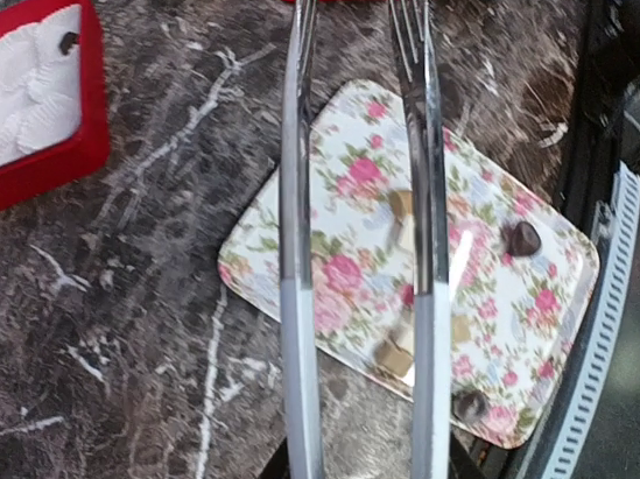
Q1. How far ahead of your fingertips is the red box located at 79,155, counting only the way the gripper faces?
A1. 0.192 meters

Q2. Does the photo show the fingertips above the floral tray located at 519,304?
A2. no

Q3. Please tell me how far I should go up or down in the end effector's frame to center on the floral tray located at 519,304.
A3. 0.104 meters down

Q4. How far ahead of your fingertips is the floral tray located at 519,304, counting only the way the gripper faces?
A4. 0.217 meters

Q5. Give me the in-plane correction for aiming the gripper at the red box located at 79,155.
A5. 0.220 meters left / 0.041 meters up

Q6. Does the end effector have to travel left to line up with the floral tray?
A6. no

